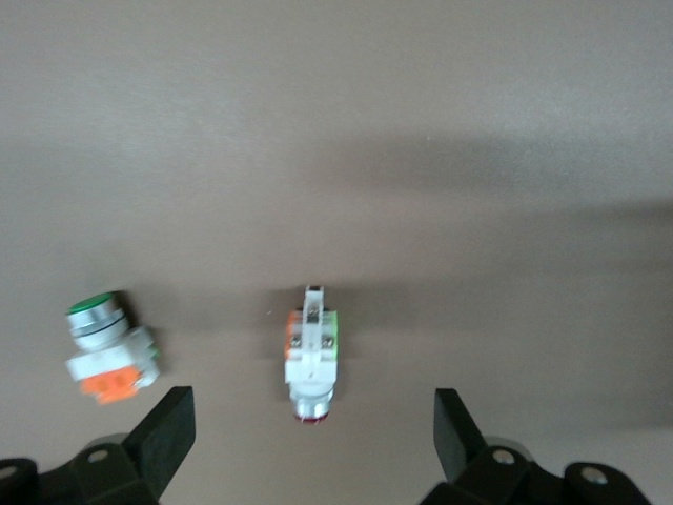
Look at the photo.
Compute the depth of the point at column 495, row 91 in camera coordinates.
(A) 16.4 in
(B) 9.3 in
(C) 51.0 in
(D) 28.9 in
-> B
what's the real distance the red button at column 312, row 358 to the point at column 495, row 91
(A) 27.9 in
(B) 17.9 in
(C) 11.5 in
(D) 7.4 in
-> D
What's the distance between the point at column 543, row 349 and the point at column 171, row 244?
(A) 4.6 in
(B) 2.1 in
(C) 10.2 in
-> C
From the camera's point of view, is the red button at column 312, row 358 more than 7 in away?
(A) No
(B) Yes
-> B
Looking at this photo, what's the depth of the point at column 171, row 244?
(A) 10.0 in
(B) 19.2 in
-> A
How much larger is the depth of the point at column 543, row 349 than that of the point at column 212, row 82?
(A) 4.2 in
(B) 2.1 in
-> B
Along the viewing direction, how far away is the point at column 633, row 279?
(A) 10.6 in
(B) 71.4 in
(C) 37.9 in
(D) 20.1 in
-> A
